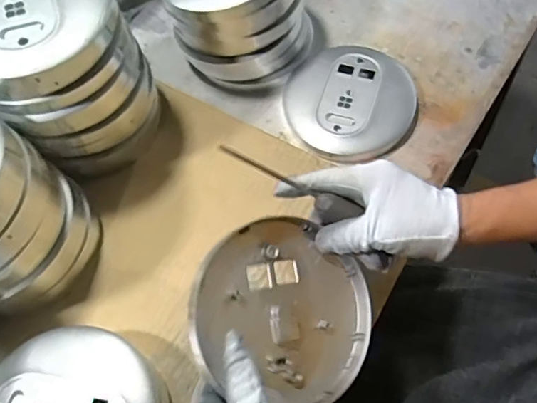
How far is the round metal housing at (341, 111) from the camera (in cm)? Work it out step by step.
Opposite edges: (281, 104), (417, 104)
Actual size ≈ 14.1 cm
Size in the image = 417 − 281 = 136 px
Focal length ≈ 510 px
Depth = focal length × actual size / size in the image = 510 × 14.1 / 136 = 52.9 cm
